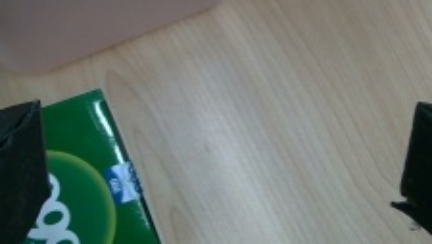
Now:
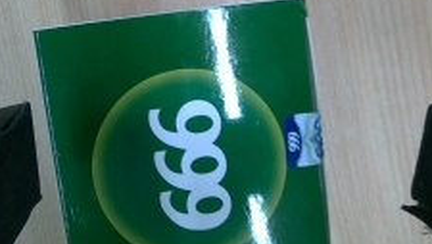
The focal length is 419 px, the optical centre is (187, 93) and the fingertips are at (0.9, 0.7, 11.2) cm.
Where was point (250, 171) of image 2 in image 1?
[88, 214]
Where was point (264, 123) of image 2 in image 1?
[90, 178]
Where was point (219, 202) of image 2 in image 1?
[70, 242]
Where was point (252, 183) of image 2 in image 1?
[91, 222]
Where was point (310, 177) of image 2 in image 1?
[133, 208]
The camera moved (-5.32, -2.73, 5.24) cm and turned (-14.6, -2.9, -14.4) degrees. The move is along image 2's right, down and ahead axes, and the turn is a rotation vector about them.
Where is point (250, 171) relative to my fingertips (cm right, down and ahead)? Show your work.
Match in image 1: (88, 214)
Lens distortion: small
With the camera's turn undone = (88, 214) rotated by (14.6, 2.9, 14.4) degrees = (100, 80)
Shift in x = 100 − 250 = -150 px
Pixels from centre = 100 − 187 = -87 px
Depth = (focal length × move right − pixels from centre × move ahead) ÷ shift = (419 × (-5.32) − (-87) × 5.24) ÷ (-150) = (-2229.08 − (-455.88)) ÷ (-150) = -1773.2 ÷ (-150) = 11.8 cm
Right of the camera = (x − centre x) × depth ÷ focal length = (250 − 187) × 11.8 ÷ 419 = 1.8 cm
Down from the camera = (y − centre y) × depth ÷ focal length = (171 − 93) × 11.8 ÷ 419 = 2.2 cm
From the fingertips = (right, down, depth) − fingertips = (1.8, 2.2, 11.8) − (0.9, 0.7, 11.2) = (0.9, 1.5, 0.6) cm
Between the fingers? maybe
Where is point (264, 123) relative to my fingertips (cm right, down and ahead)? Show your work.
Match in image 1: (90, 178)
Lens distortion: small
With the camera's turn undone = (90, 178) rotated by (14.6, 2.9, 14.4) degrees = (109, 47)
Shift in x = 109 − 264 = -155 px
Pixels from centre = 109 − 187 = -78 px
Depth = (focal length × move right − pixels from centre × move ahead) ÷ shift = (419 × (-5.32) − (-78) × 5.24) ÷ (-155) = (-2229.08 − (-408.72)) ÷ (-155) = -1820.36 ÷ (-155) = 11.7 cm
Right of the camera = (x − centre x) × depth ÷ focal length = (264 − 187) × 11.7 ÷ 419 = 2.2 cm
Down from the camera = (y − centre y) × depth ÷ focal length = (123 − 93) × 11.7 ÷ 419 = 0.8 cm
From the fingertips = (right, down, depth) − fingertips = (2.2, 0.8, 11.7) − (0.9, 0.7, 11.2) = (1.3, 0.1, 0.5) cm
Between the fingers? yes
